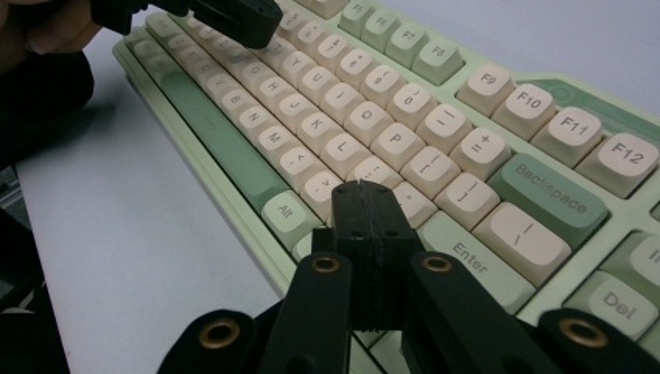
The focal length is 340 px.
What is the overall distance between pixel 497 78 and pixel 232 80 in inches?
5.30

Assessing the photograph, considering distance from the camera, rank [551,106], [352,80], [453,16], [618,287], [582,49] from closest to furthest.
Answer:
[618,287]
[551,106]
[352,80]
[582,49]
[453,16]

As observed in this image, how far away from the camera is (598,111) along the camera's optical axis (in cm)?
13.5

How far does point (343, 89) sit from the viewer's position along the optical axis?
0.542 feet

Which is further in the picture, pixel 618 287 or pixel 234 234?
pixel 234 234

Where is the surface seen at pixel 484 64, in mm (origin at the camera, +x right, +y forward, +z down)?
(69, 147, -54)

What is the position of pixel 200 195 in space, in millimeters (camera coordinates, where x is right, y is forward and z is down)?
(-71, 187, 4)

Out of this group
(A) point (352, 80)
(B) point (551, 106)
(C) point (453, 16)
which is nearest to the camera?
(B) point (551, 106)

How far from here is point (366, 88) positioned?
0.532 ft

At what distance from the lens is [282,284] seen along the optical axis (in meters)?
0.13

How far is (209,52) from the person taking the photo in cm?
21.1

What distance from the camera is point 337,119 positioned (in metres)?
0.16

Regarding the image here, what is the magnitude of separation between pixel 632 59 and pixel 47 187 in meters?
0.35

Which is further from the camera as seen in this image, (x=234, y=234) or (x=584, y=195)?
(x=234, y=234)

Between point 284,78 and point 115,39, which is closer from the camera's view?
point 284,78

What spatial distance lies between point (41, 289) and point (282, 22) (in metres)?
0.33

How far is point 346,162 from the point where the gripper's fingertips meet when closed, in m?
0.04

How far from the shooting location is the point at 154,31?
9.10 inches

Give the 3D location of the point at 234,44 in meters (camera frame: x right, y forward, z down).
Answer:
(-0.057, 0.205, -0.087)

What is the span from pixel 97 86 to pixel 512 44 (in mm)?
295

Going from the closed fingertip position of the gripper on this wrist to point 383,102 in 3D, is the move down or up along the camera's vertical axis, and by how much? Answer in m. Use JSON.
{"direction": "up", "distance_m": 0.048}

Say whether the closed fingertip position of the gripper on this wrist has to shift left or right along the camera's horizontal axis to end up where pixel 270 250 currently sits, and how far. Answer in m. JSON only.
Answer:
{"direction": "left", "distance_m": 0.033}

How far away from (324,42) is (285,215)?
101 millimetres

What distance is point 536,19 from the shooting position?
0.21 meters

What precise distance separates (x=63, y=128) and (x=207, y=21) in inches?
6.07

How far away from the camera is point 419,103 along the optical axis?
0.15 m

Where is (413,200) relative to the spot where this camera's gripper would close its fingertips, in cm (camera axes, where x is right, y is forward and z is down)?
(2.4, 1.8, -0.4)
